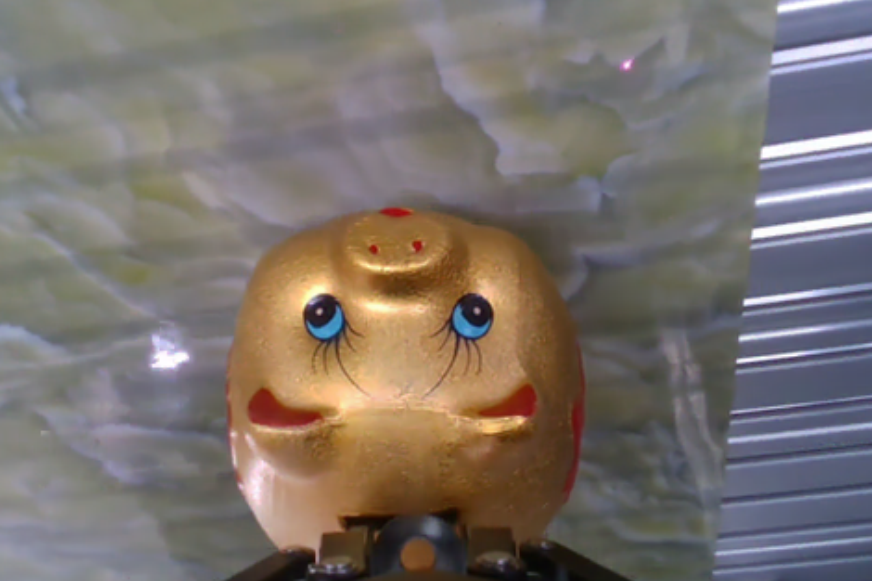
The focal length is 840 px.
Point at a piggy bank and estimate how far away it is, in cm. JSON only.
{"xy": [403, 394], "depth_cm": 24.5}
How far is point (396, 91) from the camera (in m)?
0.286
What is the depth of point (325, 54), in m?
0.276
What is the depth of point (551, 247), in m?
0.336
